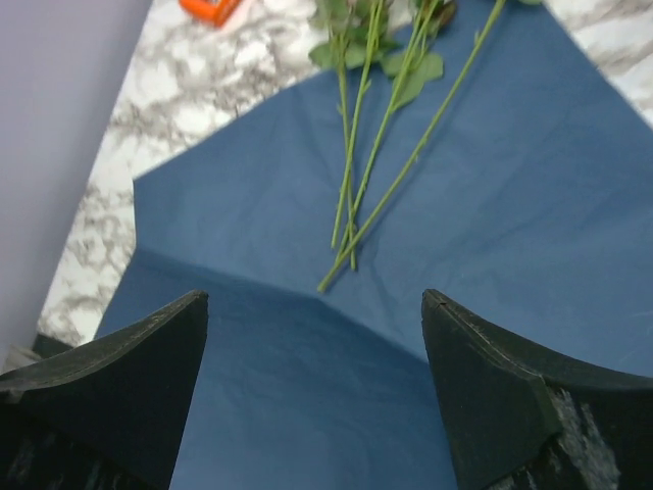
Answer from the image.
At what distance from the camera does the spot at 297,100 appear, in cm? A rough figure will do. 50 cm
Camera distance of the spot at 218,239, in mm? 496 mm
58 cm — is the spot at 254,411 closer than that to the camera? Yes
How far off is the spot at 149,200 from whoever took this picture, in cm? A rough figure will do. 57 cm
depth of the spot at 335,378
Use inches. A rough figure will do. 15 in
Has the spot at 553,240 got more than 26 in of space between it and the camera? No
